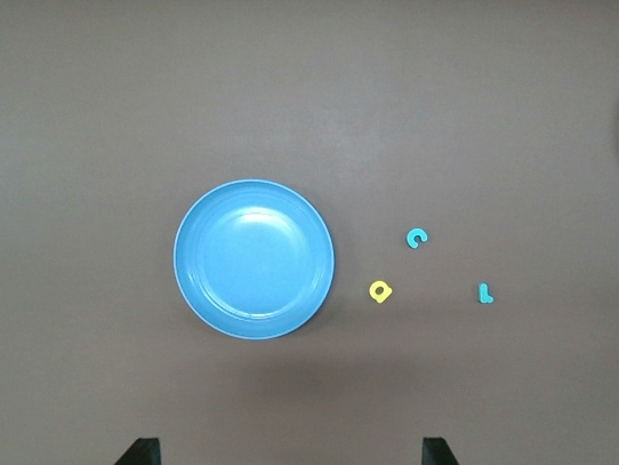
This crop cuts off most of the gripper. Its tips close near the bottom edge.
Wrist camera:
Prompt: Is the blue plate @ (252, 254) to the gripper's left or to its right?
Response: The blue plate @ (252, 254)? left.

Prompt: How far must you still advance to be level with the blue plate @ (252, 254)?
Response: That'd be 401 millimeters.

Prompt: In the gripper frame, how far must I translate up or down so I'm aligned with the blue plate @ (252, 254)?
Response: Move the gripper 59 millimeters up.

